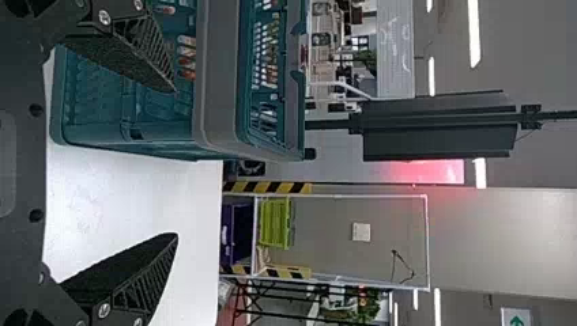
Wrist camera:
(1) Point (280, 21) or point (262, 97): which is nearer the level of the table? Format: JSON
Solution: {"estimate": "point (262, 97)"}
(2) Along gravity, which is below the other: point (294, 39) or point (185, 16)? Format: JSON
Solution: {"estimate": "point (185, 16)"}
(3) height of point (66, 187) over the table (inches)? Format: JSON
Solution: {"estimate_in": 0.0}
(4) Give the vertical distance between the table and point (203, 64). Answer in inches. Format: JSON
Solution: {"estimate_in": 7.9}
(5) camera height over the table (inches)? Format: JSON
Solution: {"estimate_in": 14.4}
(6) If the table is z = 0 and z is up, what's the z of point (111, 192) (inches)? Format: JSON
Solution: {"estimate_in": 0.0}
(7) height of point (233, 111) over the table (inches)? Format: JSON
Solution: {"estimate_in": 9.2}
